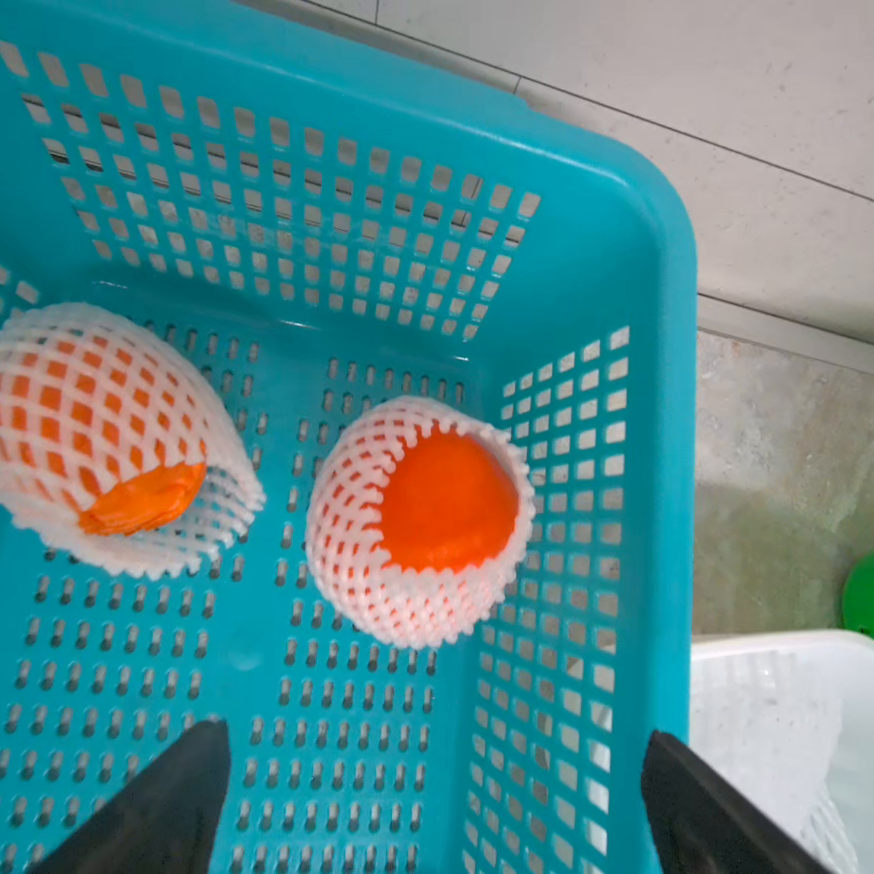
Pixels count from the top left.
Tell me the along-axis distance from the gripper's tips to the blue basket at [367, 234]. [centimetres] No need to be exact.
Around 14 centimetres to go.

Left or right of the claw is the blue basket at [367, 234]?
Should be left.

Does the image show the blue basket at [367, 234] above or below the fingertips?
The blue basket at [367, 234] appears above the fingertips in the image.

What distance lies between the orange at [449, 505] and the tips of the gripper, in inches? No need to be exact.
It measures 3 inches.

